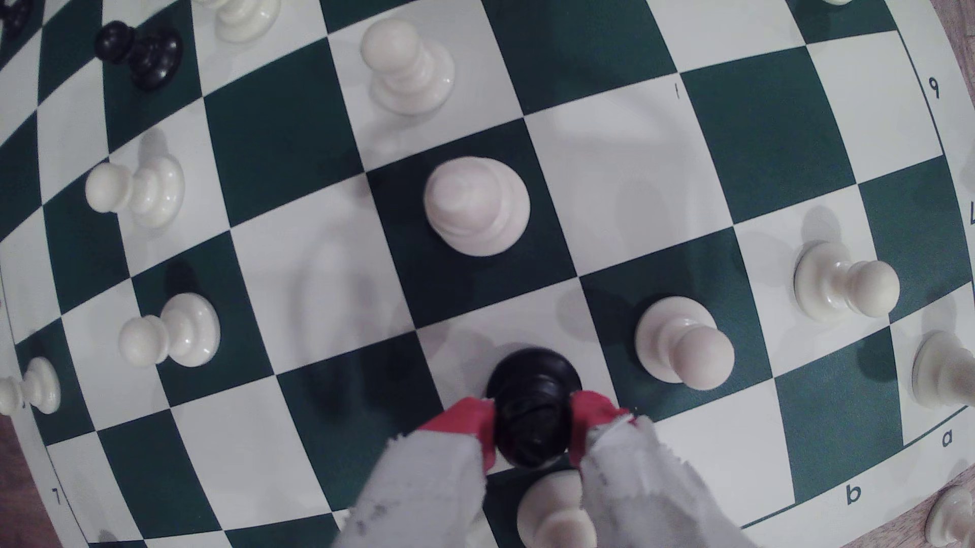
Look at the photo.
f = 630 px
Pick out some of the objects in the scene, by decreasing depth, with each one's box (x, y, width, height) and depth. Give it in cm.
1. green and white chessboard: [0, 0, 975, 548]; 13.8 cm
2. white chess pawn: [0, 357, 61, 59]; 13.7 cm
3. white chess pawn: [118, 293, 102, 74]; 13.0 cm
4. white chess pawn: [85, 155, 100, 73]; 12.9 cm
5. white chess pawn: [794, 242, 106, 81]; 12.2 cm
6. white chess pawn: [912, 331, 63, 77]; 12.0 cm
7. white chess pawn: [361, 18, 94, 97]; 11.9 cm
8. white chess pawn: [635, 297, 99, 93]; 11.7 cm
9. white chess pawn: [424, 157, 106, 99]; 9.9 cm

